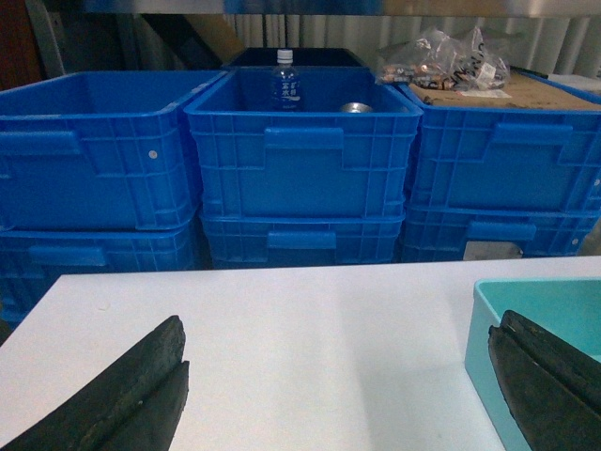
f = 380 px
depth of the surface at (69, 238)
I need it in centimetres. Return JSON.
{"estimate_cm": 52.5}
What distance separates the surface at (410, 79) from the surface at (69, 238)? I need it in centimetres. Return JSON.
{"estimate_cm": 62.9}
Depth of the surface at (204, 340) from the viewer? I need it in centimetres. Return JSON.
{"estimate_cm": 43.6}
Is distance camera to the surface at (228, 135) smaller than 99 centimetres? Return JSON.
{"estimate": true}
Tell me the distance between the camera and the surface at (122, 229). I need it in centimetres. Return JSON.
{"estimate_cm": 53.1}
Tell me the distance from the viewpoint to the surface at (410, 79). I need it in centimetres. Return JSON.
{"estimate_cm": 71.3}
